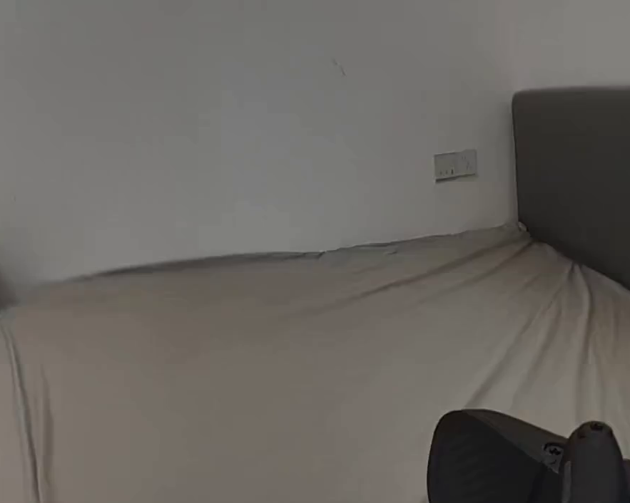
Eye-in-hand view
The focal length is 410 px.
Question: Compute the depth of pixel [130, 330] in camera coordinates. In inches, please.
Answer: Somewhere near 41.4in.

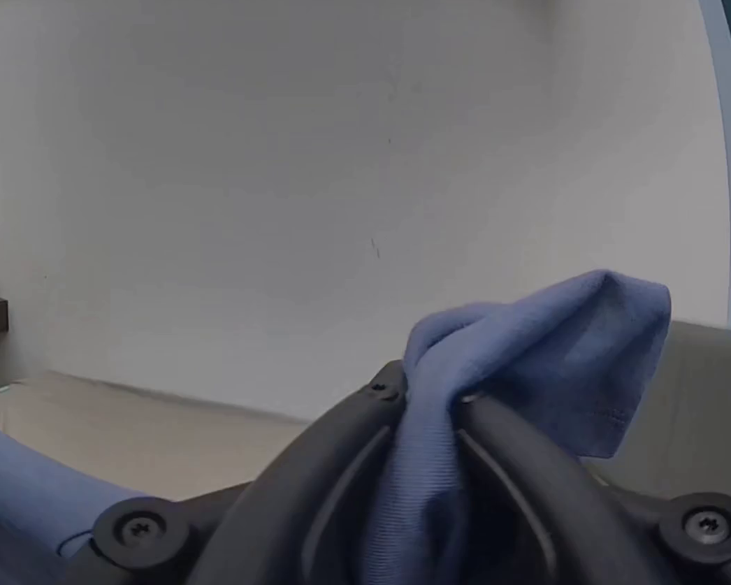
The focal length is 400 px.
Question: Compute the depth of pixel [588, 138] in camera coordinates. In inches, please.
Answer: Somewhere near 45.2in.

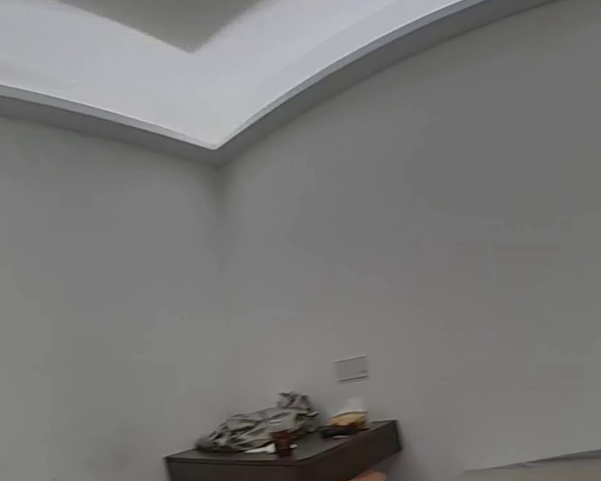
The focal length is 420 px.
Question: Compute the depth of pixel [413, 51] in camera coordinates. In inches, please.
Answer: Somewhere near 73.1in.

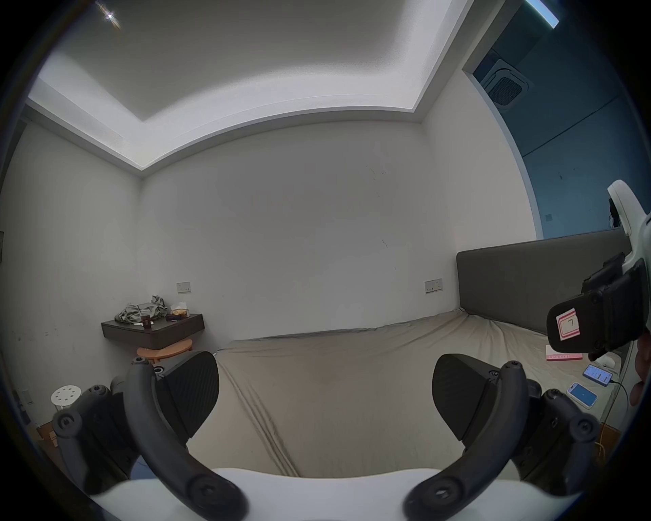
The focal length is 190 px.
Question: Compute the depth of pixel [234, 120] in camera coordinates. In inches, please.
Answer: Somewhere near 57.0in.

